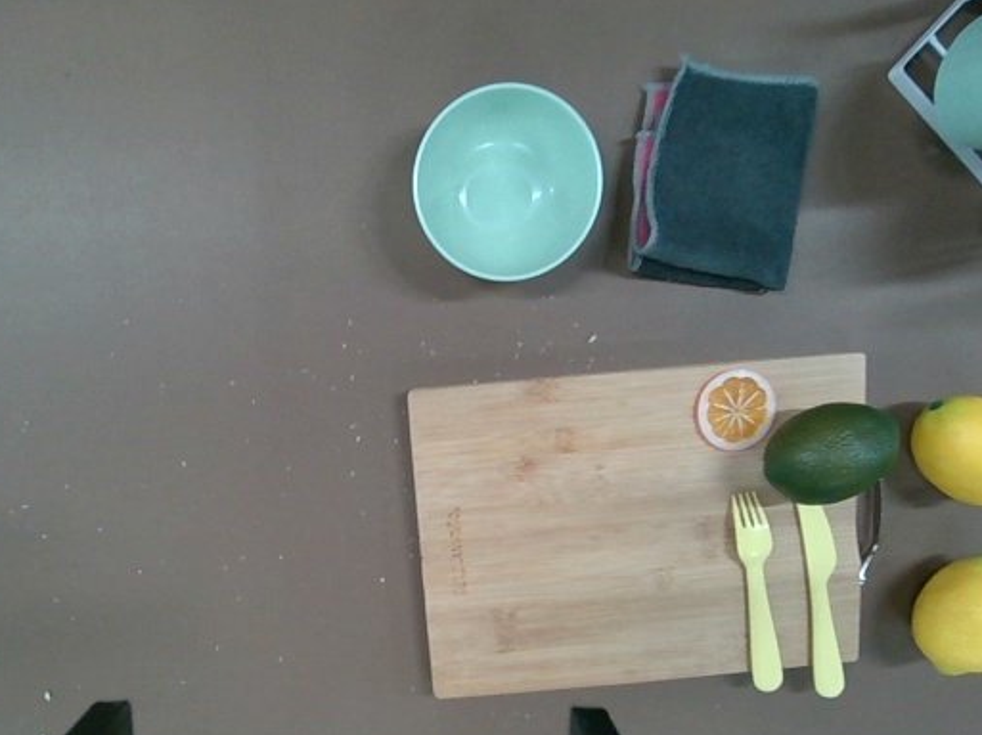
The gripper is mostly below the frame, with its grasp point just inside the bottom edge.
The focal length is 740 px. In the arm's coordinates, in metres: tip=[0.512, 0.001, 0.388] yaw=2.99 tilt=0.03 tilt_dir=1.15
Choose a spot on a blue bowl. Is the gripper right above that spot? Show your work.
Blue bowl: pixel (506, 184)
Going straight down, the gripper lands at: (391, 458)
Gap right in the image ≈ 0.081 m
Gap up in the image ≈ 0.190 m
Image right, in the arm's axes = (cos(yaw), sin(yaw)) = (cos(2.99), sin(2.99)) = (-0.989, 0.151)
Image up, in the arm's axes = (-sin(yaw), cos(yaw)) = (-0.151, -0.989)
Move = gap right × image right + gap up × image up = 0.081 × (-0.989, 0.151) + 0.190 × (-0.151, -0.989) = (-0.109, -0.176) m
Goal = tip + move = (0.512, 0.001) + (-0.109, -0.176) = (0.403, -0.175) m
Length of the move = √((-0.109)² + (-0.176)²) = 0.207 m
Lined up (within 0.02 m)? 0.207 ≥ 0.02, so no
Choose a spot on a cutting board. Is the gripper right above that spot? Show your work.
Cutting board: pixel (582, 567)
Going straight down, the gripper lands at: (391, 458)
Gap right in the image ≈ 0.141 m
Gap up in the image ≈ -0.083 m
Image right, in the arm's axes = (cos(yaw), sin(yaw)) = (cos(2.99), sin(2.99)) = (-0.989, 0.151)
Image up, in the arm's axes = (-sin(yaw), cos(yaw)) = (-0.151, -0.989)
Move = gap right × image right + gap up × image up = 0.141 × (-0.989, 0.151) + (-0.083) × (-0.151, -0.989) = (-0.127, 0.103) m
Goal = tip + move = (0.512, 0.001) + (-0.127, 0.103) = (0.385, 0.104) m
Length of the move = √((-0.127)² + 0.103²) = 0.164 m
Lined up (within 0.02 m)? 0.164 ≥ 0.02, so no
